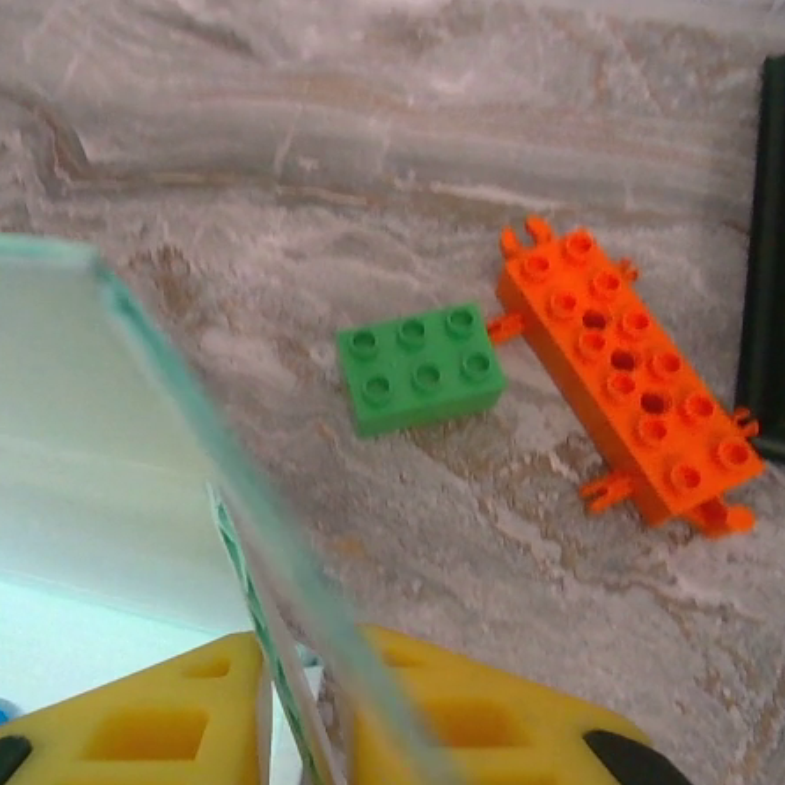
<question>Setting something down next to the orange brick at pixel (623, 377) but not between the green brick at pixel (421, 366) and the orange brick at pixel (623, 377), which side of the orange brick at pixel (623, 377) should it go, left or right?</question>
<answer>right</answer>
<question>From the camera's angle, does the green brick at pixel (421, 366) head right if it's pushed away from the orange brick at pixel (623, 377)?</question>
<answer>no</answer>
